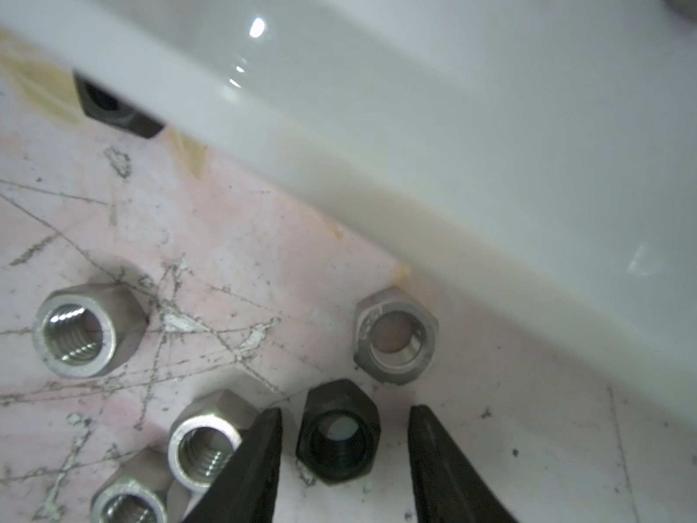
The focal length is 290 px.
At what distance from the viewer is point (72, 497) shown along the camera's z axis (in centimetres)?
9.7

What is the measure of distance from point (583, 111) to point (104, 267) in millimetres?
157

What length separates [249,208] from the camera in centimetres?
9.1

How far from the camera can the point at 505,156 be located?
92mm

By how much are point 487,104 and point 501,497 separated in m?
0.121

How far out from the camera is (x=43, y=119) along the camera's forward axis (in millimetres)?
86

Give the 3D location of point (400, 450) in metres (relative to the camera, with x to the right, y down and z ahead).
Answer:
(0.017, 0.059, 0.100)

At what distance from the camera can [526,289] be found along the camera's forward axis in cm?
9.7

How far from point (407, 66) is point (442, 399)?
0.099m

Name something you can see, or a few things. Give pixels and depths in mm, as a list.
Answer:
- silver nut (204,439): 94 mm

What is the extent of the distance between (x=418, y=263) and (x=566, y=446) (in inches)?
3.07

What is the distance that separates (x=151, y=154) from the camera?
0.088 meters

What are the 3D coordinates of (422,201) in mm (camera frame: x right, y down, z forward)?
(23, -18, 92)

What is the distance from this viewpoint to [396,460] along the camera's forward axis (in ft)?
0.330

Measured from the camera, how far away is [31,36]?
8.4 cm
